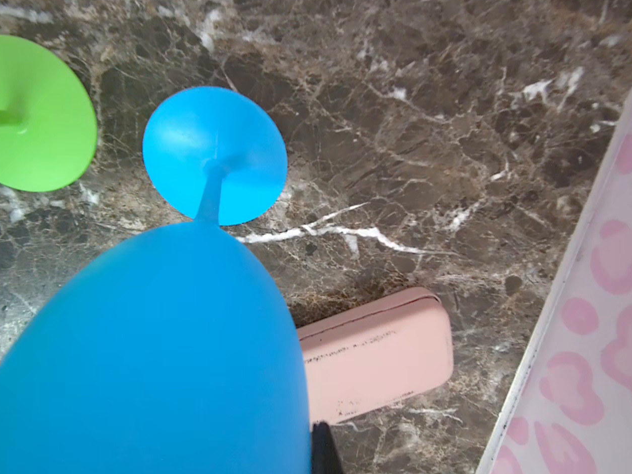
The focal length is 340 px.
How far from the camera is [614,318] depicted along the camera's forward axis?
0.315m

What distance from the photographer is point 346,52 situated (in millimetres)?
205

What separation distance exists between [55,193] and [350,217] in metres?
0.183

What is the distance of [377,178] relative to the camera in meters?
0.231

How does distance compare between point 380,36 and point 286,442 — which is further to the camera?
point 380,36

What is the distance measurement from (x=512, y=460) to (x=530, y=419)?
5.7cm

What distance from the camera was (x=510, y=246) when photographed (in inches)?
10.59

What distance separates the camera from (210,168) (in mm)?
168

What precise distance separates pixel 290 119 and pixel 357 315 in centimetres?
13.3

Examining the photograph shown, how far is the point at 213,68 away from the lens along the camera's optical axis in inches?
7.60

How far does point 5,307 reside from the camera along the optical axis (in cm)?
20.6

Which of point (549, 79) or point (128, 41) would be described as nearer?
point (128, 41)

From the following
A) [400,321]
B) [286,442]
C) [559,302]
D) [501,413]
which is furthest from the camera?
[559,302]

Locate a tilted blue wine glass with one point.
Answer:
(137, 391)

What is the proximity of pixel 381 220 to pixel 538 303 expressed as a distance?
0.163 m

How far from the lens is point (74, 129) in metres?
0.185

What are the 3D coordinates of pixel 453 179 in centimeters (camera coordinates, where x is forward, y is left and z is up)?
(24.3, -9.6, 3.7)

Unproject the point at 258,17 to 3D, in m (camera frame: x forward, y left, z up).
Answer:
(0.191, 0.032, 0.113)
